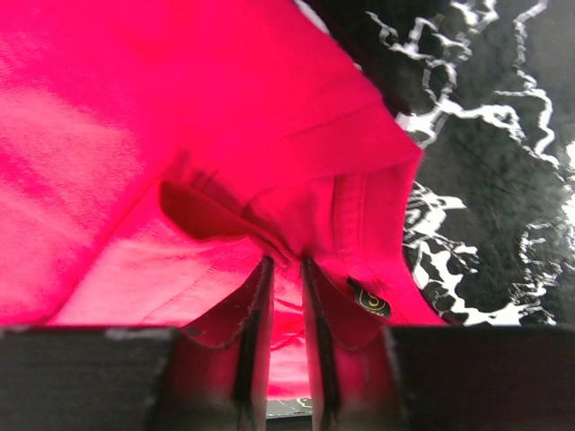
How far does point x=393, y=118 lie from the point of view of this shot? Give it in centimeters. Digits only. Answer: 10
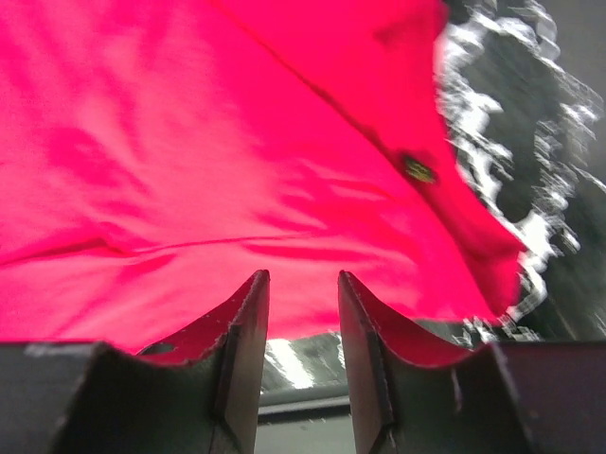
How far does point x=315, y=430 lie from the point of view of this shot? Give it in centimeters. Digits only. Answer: 34
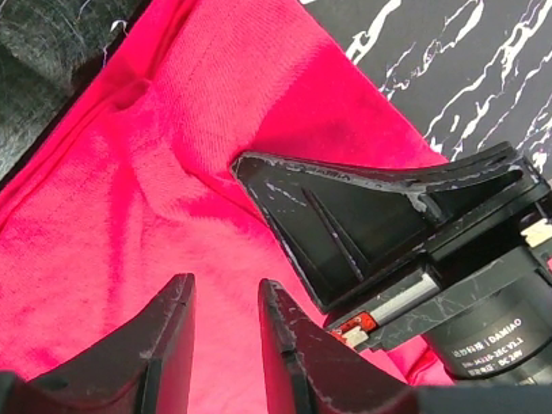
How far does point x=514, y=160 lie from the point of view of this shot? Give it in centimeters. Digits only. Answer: 20
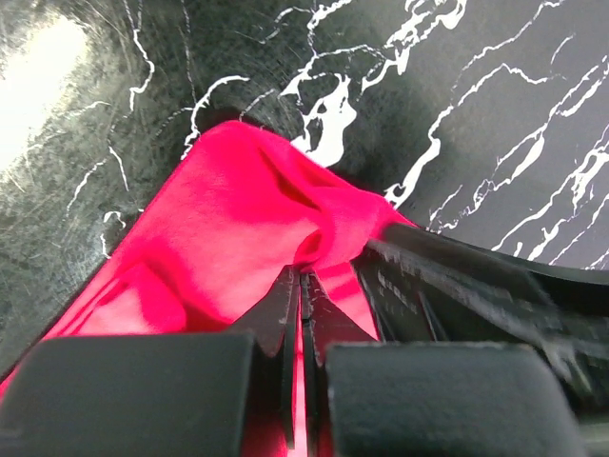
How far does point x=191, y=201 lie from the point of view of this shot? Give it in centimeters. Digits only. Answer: 15
